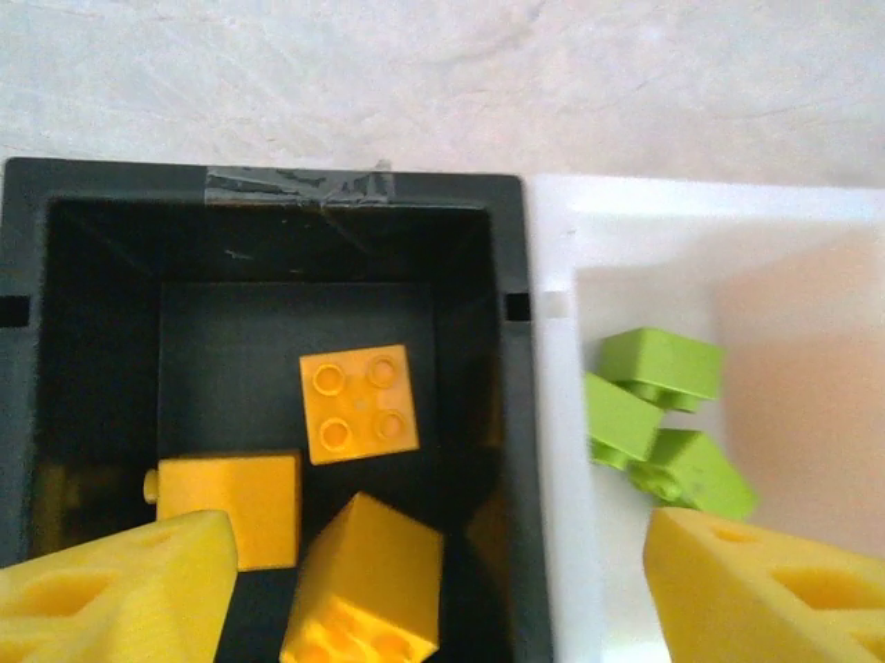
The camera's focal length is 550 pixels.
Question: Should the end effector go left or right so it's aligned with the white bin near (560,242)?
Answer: right

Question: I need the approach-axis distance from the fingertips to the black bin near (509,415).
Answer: 0.041 m

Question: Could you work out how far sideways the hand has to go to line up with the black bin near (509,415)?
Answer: right: 0.017 m

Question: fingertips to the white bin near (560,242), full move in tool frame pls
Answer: right: 0.032 m / up: 0.032 m / forward: 0.067 m

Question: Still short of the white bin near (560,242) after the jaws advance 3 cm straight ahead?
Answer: yes

